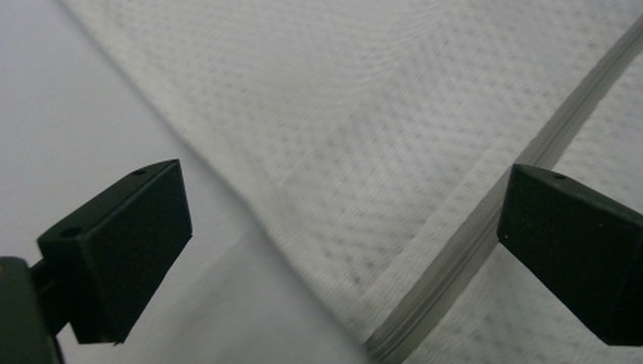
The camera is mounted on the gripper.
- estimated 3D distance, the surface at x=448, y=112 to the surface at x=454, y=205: 4.3 centimetres
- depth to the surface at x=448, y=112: 14.5 centimetres
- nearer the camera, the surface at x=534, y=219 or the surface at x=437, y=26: the surface at x=534, y=219
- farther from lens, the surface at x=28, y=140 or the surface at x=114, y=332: the surface at x=28, y=140
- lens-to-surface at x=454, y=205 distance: 12.8 centimetres
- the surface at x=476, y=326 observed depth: 11.2 centimetres
